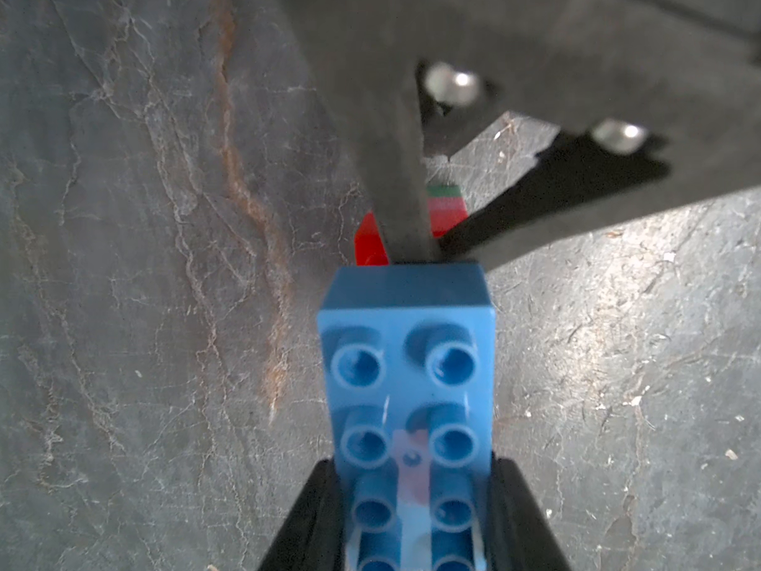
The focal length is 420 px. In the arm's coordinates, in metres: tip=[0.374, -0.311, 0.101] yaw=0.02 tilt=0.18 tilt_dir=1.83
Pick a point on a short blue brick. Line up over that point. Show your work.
Short blue brick: at (408, 319)
Spot straight below the gripper: (412, 491)
Error right in the picture ≈ 0.000 m
Error up in the picture ≈ 0.044 m
Picture right, in the arm's axes = (cos(yaw), sin(yaw)) = (cos(0.02), sin(0.02)) = (1.000, 0.020)
Picture up, in the arm's axes = (-sin(yaw), cos(yaw)) = (-0.020, 1.000)
Move = error right × picture right + error up × picture up = 0.000 × (1.000, 0.020) + 0.044 × (-0.020, 1.000) = (-0.001, 0.044) m
Goal = tip + move = (0.374, -0.311) + (-0.001, 0.044) = (0.373, -0.267) m
Distance to move = √((-0.001)² + 0.044²) = 0.044 m
Lined up before moving (within 0.02 m)? 0.044 ≥ 0.02, so no
